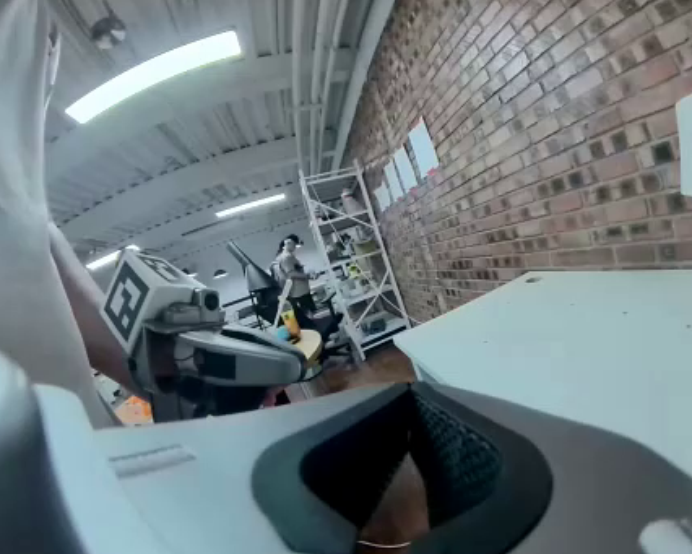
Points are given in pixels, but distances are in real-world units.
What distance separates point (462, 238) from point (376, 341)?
176.6 centimetres

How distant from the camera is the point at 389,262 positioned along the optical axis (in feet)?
9.68

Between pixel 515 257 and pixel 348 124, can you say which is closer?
pixel 515 257

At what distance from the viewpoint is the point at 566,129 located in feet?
1.56

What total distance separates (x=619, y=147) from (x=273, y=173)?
409.1 cm

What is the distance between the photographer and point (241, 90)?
2.07 m

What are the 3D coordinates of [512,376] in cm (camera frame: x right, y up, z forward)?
(26.8, -17.3, 33.3)

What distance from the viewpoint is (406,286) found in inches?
109.38

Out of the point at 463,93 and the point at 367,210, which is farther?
the point at 367,210

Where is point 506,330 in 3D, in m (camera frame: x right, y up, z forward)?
(0.377, -0.137, 0.501)

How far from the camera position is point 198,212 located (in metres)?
4.25

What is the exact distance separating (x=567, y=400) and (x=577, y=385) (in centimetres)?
3.5

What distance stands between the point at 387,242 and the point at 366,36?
2184mm

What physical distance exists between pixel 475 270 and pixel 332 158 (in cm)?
308.0

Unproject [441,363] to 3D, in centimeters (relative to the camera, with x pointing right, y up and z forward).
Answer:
(20.1, -19.3, 49.6)

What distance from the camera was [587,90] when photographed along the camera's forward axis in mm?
349

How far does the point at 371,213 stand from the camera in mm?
2825

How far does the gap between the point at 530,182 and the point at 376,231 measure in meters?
2.14

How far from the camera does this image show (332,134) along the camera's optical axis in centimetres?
328.5

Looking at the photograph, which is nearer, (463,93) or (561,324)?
(561,324)

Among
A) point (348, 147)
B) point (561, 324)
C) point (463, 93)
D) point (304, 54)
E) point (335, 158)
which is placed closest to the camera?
point (561, 324)

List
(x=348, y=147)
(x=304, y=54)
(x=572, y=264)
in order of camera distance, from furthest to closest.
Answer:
1. (x=348, y=147)
2. (x=304, y=54)
3. (x=572, y=264)

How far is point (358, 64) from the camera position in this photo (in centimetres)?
195.3
